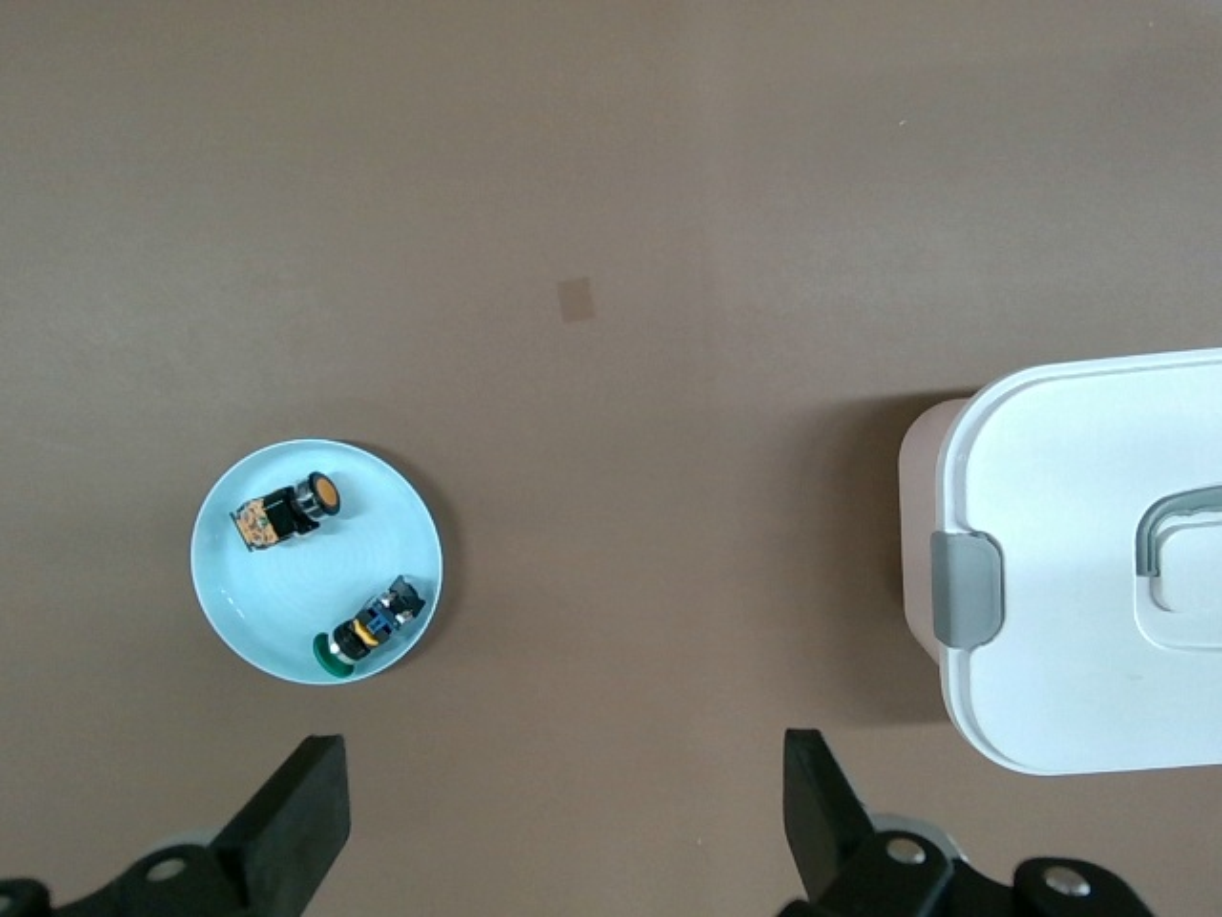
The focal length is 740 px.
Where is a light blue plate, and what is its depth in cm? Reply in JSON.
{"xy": [287, 593], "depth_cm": 56.4}
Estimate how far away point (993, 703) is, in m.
0.419
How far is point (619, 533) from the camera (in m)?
0.560
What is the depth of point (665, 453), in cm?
55.3
